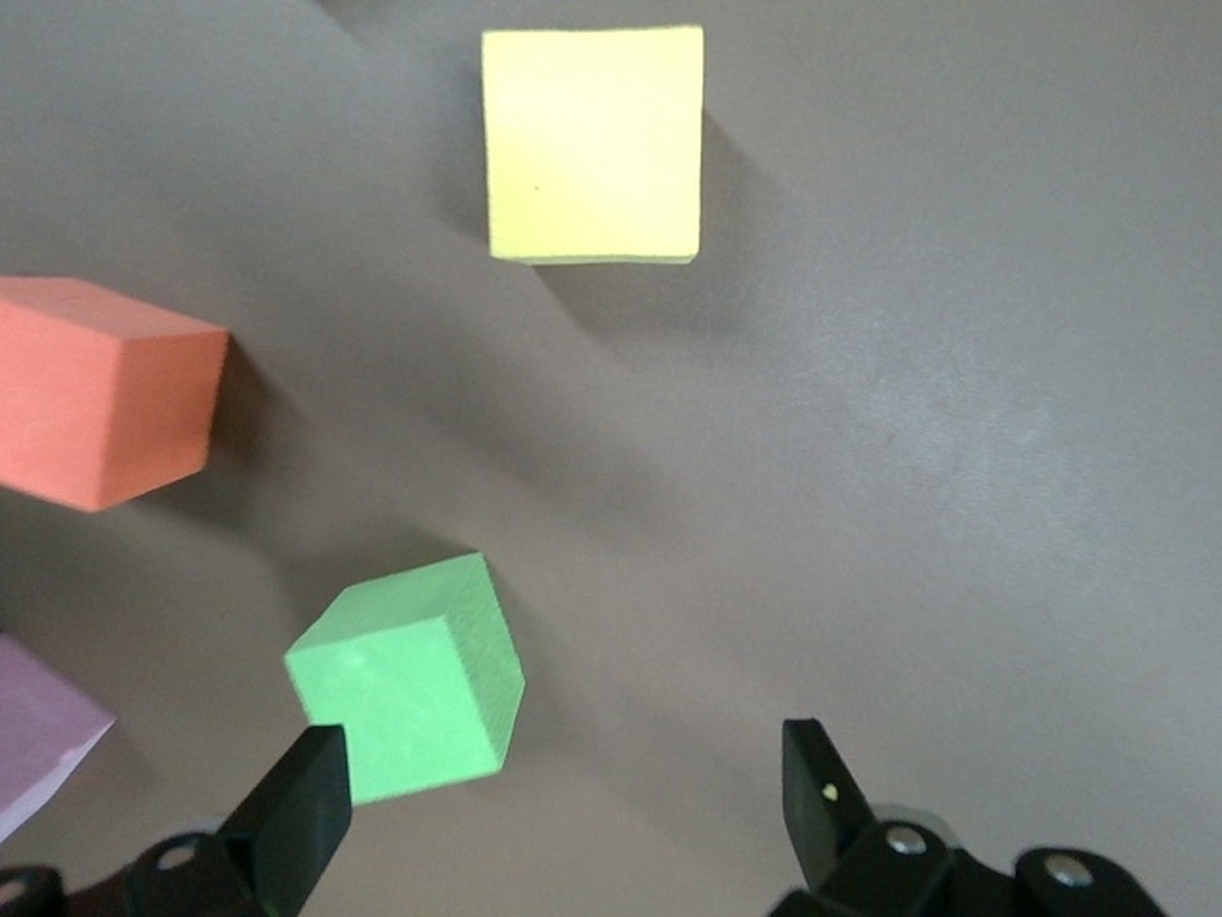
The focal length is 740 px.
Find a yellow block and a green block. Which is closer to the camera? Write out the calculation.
Yellow block: at (592, 113), depth ≈ 20.1 cm
Green block: at (409, 663), depth ≈ 24.3 cm
Compare the depths: 20.1 < 24.3
Closer to the camera: yellow block
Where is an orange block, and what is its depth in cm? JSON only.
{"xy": [107, 377], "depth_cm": 22.2}
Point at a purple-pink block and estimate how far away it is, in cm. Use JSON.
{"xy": [52, 725], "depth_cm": 29.7}
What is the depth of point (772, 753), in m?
0.309
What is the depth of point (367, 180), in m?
0.263
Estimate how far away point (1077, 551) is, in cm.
28.3
